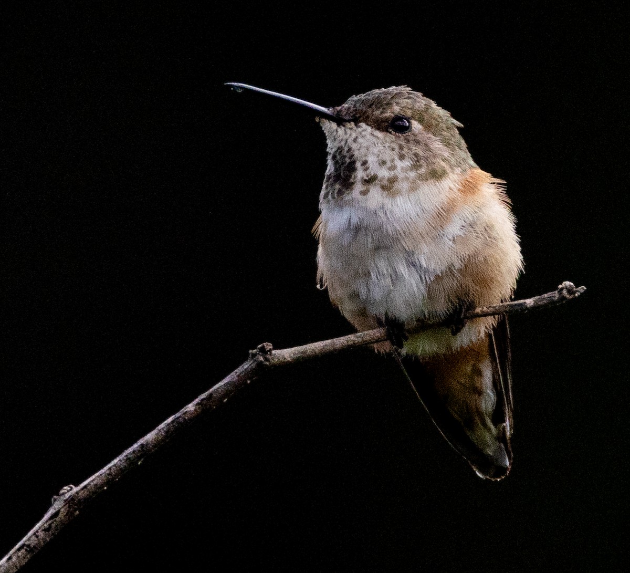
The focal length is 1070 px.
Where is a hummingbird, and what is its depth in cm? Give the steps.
Location: (422, 260)
Endpoints: (363, 96), (501, 477)
Size in pixels = √((501 - 363)² + (477 - 96)²) = 405 px
Physical size ≈ 5.6 cm
Depth = focal length × physical size / size in pixels = 1070 × 5.6 / 405 = 14.8 cm
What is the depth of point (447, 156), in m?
0.150
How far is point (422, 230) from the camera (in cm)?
14.2
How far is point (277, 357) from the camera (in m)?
0.111
